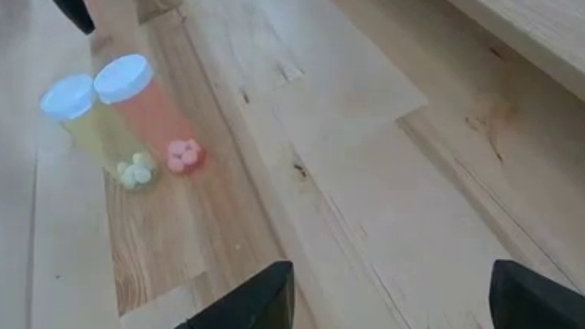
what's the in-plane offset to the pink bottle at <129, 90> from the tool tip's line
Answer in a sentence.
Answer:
In the plane at right angles to the fingers, the tool must move to align with the pink bottle at <129, 90> by 4.3 inches to the left and 0.9 inches up.
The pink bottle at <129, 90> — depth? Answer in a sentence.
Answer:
Seen from the camera, the pink bottle at <129, 90> lies at a depth of 8.6 inches.
